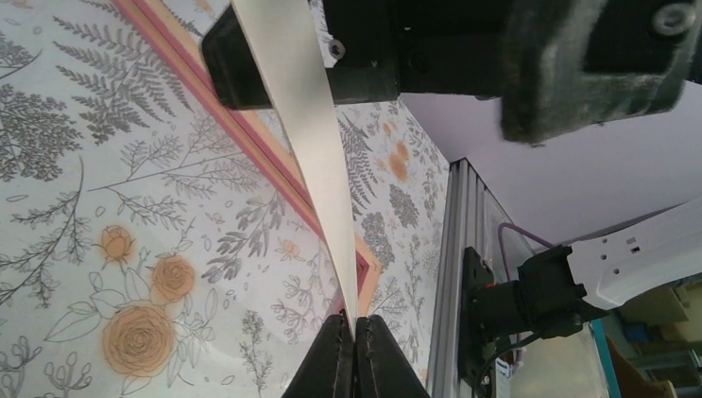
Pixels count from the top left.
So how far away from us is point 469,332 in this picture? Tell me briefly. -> Measured from the camera, point 469,332 is 49.2 centimetres away.
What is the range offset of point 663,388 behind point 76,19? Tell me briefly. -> The front-to-back separation from point 76,19 back to point 663,388 is 125.3 centimetres.
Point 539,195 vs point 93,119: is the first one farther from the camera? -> Yes
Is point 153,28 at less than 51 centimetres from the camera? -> Yes
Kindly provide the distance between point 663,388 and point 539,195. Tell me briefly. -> Measured in 3D, the distance from point 663,388 to point 539,195 is 129.3 centimetres.
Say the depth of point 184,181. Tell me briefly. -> From the lens, point 184,181 is about 28.6 centimetres away.
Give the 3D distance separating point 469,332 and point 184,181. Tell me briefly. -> The straight-line distance between point 469,332 and point 184,181 is 37.1 centimetres.
